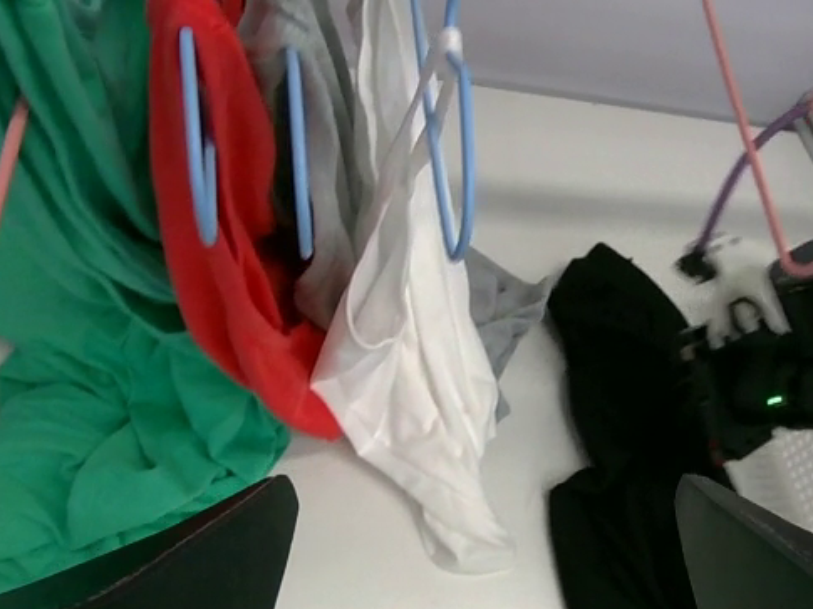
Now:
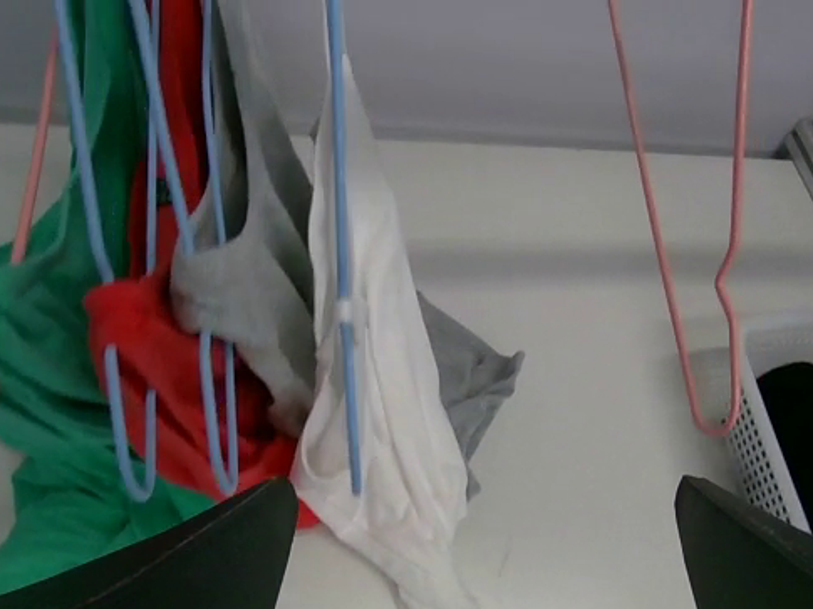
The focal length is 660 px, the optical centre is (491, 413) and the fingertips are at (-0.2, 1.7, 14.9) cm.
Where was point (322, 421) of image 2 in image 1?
[366, 285]
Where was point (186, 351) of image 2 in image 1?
[251, 105]
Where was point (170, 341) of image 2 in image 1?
[240, 71]
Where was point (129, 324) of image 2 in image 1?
[208, 18]
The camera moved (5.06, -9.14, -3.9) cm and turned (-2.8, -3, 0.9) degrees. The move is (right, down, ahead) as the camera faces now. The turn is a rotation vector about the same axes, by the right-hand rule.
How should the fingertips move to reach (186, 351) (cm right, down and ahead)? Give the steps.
In image 1: (251, 105)
Lens distortion: small
Without the rotation = (251, 105) rotated by (2.8, 3, -0.9) degrees = (279, 74)
Parallax in y = 74 - 351 = -277 px
Pixels from centre = 74 - 413 = -339 px
Depth = (focal length * move down - pixels from centre * move ahead) / parallax = (660 * (-9.14) - (-339) * (-3.9)) / (-277) = (-6032.4 - 1322.1) / (-277) = -7354.5 / (-277) = 26.6 cm
Right of the camera = (x - centre x) * depth / focal length = (186 - 491) * 26.6 / 660 = -12.3 cm
Down from the camera = (y - centre y) * depth / focal length = (351 - 413) * 26.6 / 660 = -2.5 cm
Offset = (right, down, depth) - fingertips = (-12.3, -2.5, 26.6) - (-0.2, 1.7, 14.9) = (-12.1, -4.2, 11.7) cm
Would closing now pinch that exact spot? no
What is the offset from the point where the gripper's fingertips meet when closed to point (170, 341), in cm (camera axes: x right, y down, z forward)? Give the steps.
In image 1: (240, 71)
Lens distortion: small
Without the rotation = (240, 71) rotated by (2.8, 3, -0.9) degrees = (267, 40)
Parallax in y = 40 - 341 = -301 px
Pixels from centre = 40 - 413 = -373 px
Depth = (focal length * move down - pixels from centre * move ahead) / parallax = (660 * (-9.14) - (-373) * (-3.9)) / (-301) = (-6032.4 - 1454.7) / (-301) = -7487.1 / (-301) = 24.9 cm
Right of the camera = (x - centre x) * depth / focal length = (170 - 491) * 24.9 / 660 = -12.1 cm
Down from the camera = (y - centre y) * depth / focal length = (341 - 413) * 24.9 / 660 = -2.7 cm
Offset = (right, down, depth) - fingertips = (-12.1, -2.7, 24.9) - (-0.2, 1.7, 14.9) = (-11.9, -4.4, 10.0) cm
Would closing now pinch that exact spot? no
